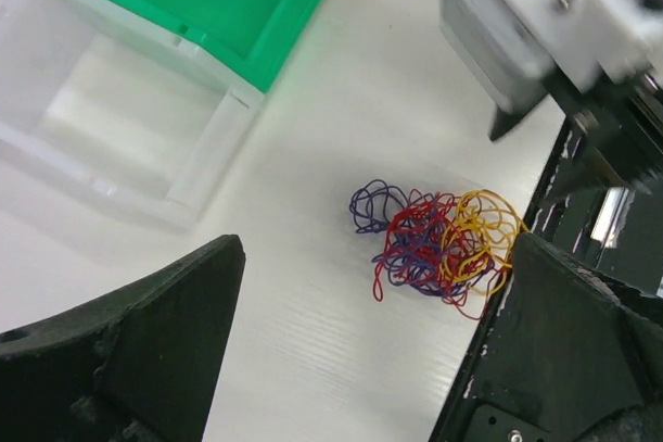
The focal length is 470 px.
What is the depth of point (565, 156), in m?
0.401
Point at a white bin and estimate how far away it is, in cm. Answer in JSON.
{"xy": [120, 108], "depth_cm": 39.7}
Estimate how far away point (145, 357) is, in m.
0.087
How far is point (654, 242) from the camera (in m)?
0.387
